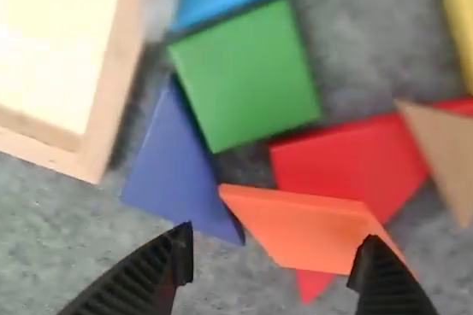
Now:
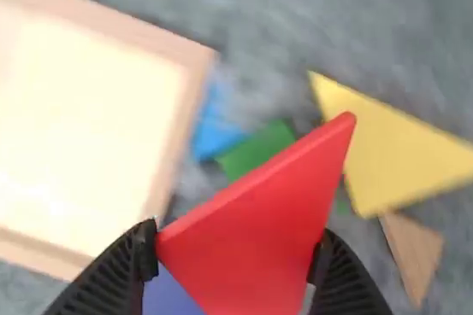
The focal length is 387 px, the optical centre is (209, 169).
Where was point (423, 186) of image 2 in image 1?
out of view
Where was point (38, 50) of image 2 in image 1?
out of view
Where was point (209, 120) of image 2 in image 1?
out of view
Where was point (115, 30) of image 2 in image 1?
out of view
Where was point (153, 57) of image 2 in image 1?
out of view
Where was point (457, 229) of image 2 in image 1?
out of view
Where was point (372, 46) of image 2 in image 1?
out of view
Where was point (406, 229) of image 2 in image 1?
out of view
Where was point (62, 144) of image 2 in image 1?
out of view
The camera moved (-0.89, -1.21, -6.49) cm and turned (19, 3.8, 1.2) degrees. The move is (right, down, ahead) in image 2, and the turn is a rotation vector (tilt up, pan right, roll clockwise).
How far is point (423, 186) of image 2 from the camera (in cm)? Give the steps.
Match in image 1: out of view, so can't triangulate
Depth ≈ 18.7 cm
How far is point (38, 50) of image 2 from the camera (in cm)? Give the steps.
Match in image 1: out of view, so can't triangulate
Depth ≈ 17.1 cm
